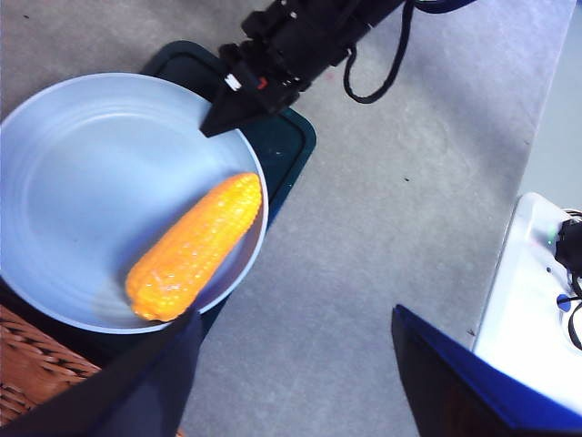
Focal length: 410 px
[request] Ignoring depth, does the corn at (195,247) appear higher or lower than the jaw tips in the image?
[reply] In the image, the corn at (195,247) appears higher than the jaw tips.
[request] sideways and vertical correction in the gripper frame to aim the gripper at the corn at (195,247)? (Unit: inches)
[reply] It's 2.9 in left and 2.1 in down.
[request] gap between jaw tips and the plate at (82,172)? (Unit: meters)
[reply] About 0.272 m from the plate at (82,172).
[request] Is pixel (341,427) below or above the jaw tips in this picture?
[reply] Pixel (341,427) appears below the jaw tips in the picture.
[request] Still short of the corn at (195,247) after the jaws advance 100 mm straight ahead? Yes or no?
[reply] yes
